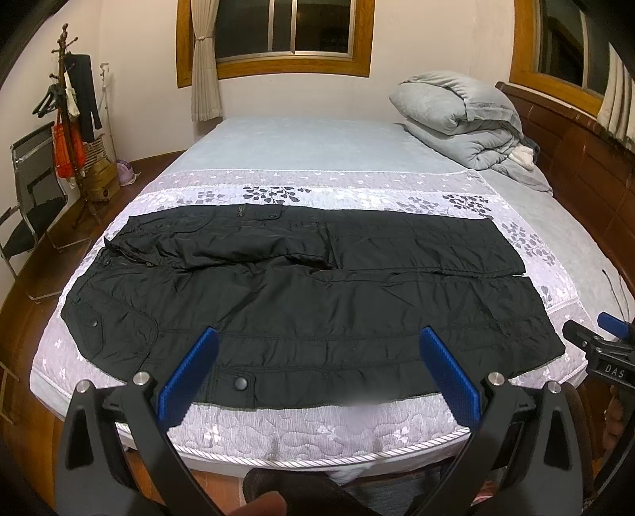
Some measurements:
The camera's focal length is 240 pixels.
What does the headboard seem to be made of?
Brown wood or leather-like panels
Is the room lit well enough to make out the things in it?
Yes, the room is bright enough to see things clearly.
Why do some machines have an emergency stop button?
It lets someone shut the machine down quickly if something goes wrong.
What is the distance between the folded grey duvet at pixel 460,115 and the bed at pixel 318,433, measured point to point, in inches?
50.4
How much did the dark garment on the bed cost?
I can't tell what it cost from a photo.
